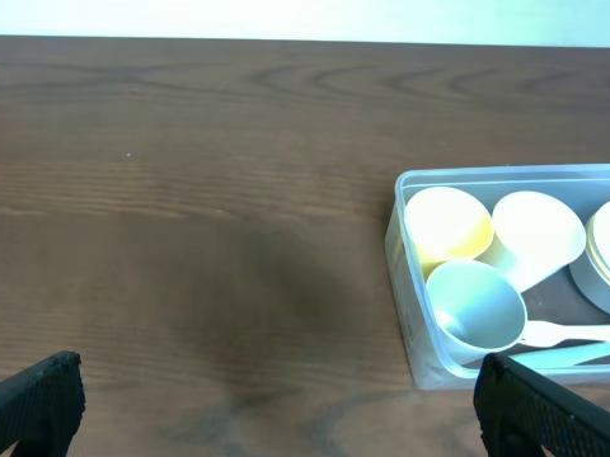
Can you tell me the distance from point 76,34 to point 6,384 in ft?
2.35

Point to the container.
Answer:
[411,337]

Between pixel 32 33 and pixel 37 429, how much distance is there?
0.75 m

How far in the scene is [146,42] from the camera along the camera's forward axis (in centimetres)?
63.1

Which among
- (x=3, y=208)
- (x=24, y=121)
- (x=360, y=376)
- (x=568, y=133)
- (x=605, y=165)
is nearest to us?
(x=360, y=376)

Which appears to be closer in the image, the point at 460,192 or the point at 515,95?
the point at 460,192

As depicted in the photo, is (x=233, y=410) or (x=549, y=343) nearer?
(x=233, y=410)

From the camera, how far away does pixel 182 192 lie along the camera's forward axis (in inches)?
18.76

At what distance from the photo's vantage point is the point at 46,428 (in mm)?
79

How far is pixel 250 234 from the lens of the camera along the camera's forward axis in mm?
453

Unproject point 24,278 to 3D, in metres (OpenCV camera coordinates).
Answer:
(-0.288, 0.052, 0.400)

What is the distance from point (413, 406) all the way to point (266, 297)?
0.17 m

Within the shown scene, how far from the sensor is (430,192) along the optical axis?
0.39 metres

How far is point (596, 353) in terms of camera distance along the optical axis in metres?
0.39

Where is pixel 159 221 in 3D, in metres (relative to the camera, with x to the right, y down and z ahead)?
(-0.164, -0.008, 0.453)

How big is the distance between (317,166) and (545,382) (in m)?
0.45

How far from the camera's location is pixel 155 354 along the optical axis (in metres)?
0.37

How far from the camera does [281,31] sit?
0.64 meters
